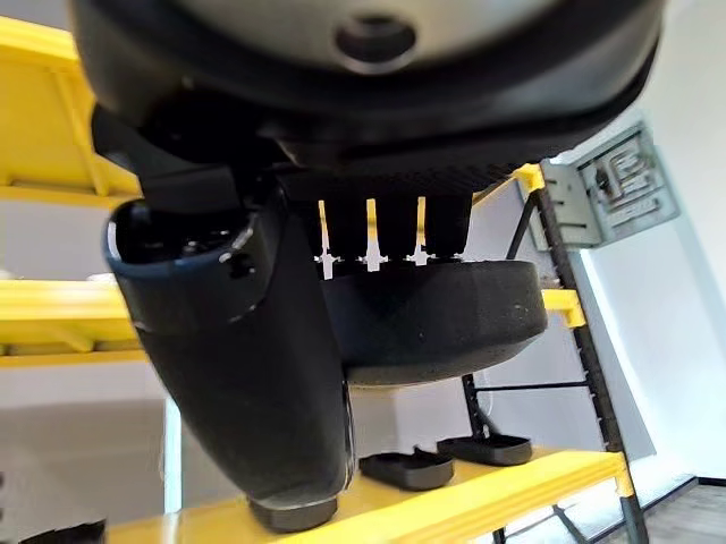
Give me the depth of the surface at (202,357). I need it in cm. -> About 6.3 cm.
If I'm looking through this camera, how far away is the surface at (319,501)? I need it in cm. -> 10.1 cm.
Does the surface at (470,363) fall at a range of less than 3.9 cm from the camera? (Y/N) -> N
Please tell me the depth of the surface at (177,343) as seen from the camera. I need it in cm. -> I'd say 6.1 cm.
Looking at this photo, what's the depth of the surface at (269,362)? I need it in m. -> The depth is 0.066 m.
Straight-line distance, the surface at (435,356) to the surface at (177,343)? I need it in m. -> They're about 0.055 m apart.
